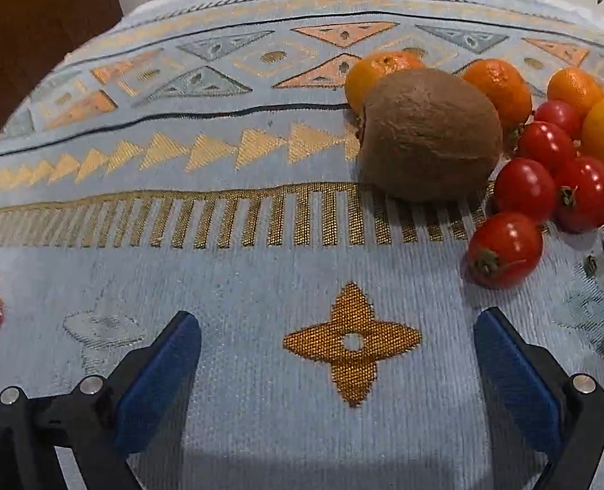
Give the 3D distance separating the surface at (243, 338) and the surface at (89, 84). Round it.
27 cm
The surface at (582, 121) closer than 31 cm to the lens?
yes
For my depth test, please say which of the surface at (243, 338) and the surface at (93, 212) is the farther object.
the surface at (93, 212)
What's the camera's distance to the surface at (365, 302)? Round it.
12 cm
